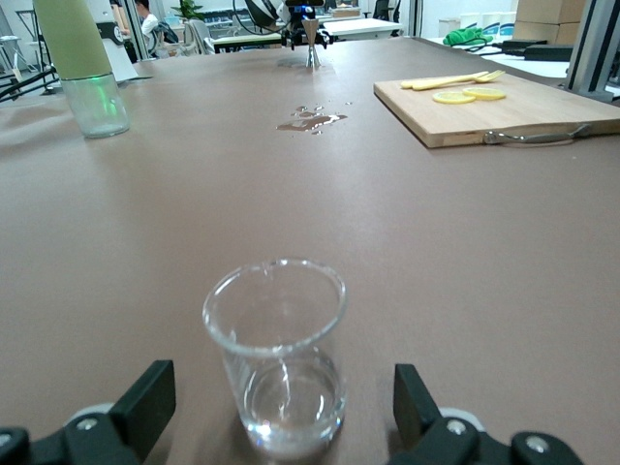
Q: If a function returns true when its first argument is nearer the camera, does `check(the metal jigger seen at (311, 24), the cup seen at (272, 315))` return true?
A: no
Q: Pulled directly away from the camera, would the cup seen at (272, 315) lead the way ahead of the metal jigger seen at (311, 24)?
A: no
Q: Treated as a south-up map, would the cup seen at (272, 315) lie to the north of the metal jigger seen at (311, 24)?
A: yes
